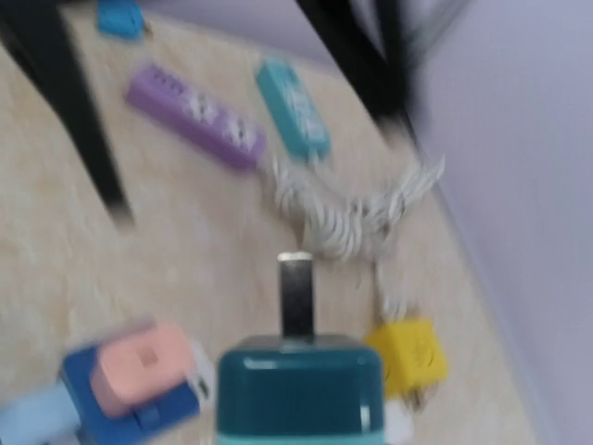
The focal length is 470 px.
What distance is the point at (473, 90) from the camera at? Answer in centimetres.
70.0
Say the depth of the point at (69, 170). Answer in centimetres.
39.9
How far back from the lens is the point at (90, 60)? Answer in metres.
0.492
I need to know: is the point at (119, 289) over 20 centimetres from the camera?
Yes
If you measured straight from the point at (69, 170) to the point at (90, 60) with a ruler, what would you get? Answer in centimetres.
16.6
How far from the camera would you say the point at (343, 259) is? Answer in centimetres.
51.2
